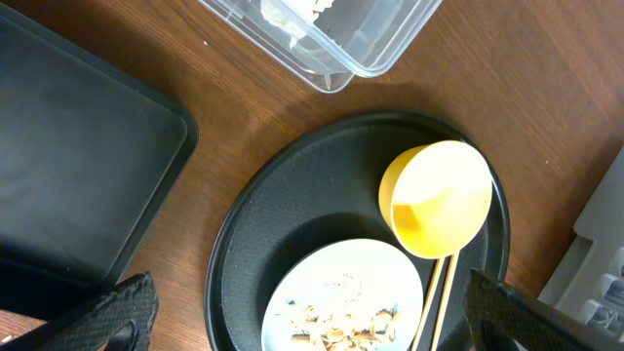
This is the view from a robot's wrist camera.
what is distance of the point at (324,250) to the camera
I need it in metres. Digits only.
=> 0.324
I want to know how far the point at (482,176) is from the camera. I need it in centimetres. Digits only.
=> 33.1
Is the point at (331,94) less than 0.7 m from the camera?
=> Yep
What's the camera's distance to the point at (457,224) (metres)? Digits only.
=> 0.349
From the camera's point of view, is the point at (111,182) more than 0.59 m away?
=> Nope
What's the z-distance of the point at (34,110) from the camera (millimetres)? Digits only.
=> 237
